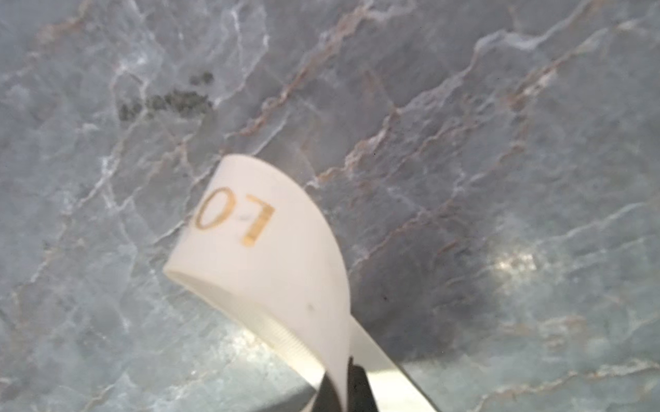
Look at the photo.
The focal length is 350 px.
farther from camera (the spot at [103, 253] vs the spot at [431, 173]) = spot at [103, 253]
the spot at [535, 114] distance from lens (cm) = 7.2
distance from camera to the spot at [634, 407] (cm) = 9.1
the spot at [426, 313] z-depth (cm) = 9.4
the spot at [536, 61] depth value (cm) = 6.8
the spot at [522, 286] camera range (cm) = 8.6
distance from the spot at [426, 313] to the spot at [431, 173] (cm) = 3.6
